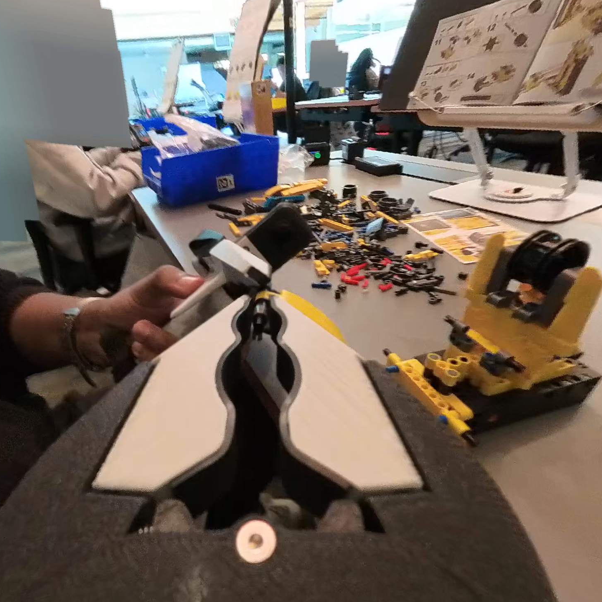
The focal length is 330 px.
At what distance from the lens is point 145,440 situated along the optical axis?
6.7cm

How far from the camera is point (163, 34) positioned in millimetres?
5171

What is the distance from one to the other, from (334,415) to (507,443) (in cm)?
19.9

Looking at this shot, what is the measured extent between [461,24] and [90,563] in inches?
30.29

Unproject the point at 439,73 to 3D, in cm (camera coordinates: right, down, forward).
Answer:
(22.0, -36.6, 62.2)

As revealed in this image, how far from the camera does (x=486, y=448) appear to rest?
0.217 meters

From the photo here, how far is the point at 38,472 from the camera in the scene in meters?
0.057

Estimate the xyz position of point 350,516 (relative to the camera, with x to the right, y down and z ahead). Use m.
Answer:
(0.008, 0.039, 0.057)

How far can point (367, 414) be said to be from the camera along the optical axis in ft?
0.260

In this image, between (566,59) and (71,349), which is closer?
(71,349)

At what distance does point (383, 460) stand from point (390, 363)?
19.0cm

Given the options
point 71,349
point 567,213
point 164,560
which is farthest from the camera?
point 567,213

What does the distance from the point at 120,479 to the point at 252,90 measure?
1.236 meters

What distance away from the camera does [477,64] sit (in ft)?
1.866

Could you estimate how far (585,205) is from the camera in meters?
0.579

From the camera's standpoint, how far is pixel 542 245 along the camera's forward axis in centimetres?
19.6

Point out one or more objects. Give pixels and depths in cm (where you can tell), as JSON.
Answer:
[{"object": "blue bin", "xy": [211, 172], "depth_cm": 73.9}, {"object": "leaflet", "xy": [460, 228], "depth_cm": 54.0}, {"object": "person", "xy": [83, 180], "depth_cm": 98.4}, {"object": "grey table", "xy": [536, 534]}, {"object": "stand", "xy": [568, 120], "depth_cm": 47.9}]

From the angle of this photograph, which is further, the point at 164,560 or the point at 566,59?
the point at 566,59
